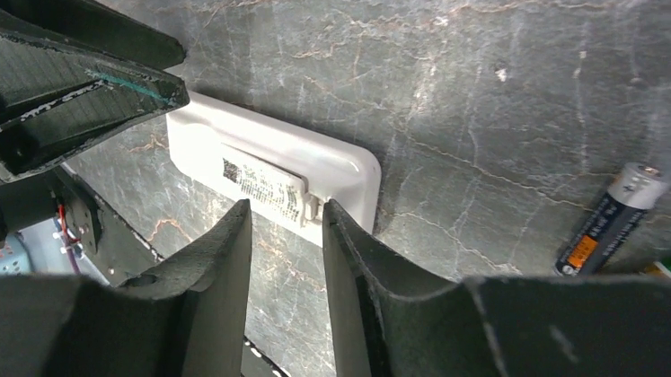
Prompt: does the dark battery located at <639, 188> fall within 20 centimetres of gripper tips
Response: yes

